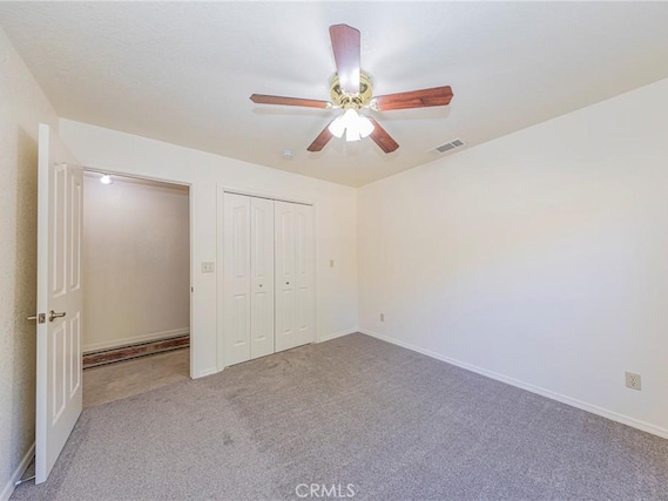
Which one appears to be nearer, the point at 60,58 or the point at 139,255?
the point at 60,58

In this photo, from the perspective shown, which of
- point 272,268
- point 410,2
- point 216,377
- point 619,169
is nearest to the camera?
point 410,2

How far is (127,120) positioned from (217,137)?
68cm

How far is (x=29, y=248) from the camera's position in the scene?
178cm

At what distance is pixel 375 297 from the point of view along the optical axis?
4.06 meters

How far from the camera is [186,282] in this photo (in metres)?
4.48

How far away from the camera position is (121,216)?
13.0 ft

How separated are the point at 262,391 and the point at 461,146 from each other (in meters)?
3.13

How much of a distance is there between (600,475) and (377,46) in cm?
273

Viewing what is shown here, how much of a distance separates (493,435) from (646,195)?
6.58ft

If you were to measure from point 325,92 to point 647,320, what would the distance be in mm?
2765

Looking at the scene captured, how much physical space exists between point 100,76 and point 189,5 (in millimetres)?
974

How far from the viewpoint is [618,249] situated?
1889 millimetres

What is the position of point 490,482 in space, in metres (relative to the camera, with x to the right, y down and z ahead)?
(0.88, 1.30, 1.46)

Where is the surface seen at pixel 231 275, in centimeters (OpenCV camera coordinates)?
(-116, 28, 319)

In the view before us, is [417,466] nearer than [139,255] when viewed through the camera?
Yes

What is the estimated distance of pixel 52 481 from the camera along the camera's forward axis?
1611 millimetres

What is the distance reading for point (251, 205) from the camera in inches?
132

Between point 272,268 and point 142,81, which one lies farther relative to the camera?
point 272,268

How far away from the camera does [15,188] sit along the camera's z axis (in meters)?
1.62

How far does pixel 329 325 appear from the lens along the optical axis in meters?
4.00

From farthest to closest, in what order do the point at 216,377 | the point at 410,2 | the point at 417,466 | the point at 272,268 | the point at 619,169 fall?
the point at 272,268 → the point at 216,377 → the point at 619,169 → the point at 417,466 → the point at 410,2

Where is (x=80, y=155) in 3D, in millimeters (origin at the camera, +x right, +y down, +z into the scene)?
(-2147, -811, 2436)
